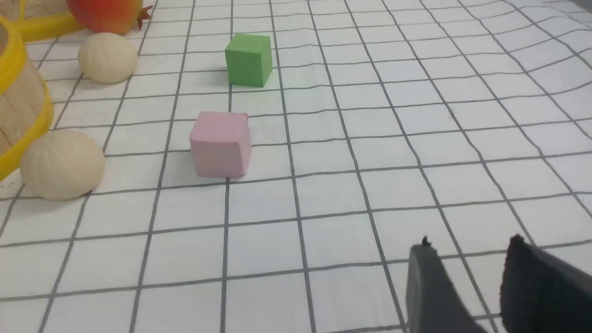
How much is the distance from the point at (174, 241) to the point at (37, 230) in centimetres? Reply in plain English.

That's roughly 9.2 cm.

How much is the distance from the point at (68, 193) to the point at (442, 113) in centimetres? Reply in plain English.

That's roughly 29.6 cm.

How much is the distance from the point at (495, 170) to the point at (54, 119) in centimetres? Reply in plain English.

That's roughly 36.4 cm.

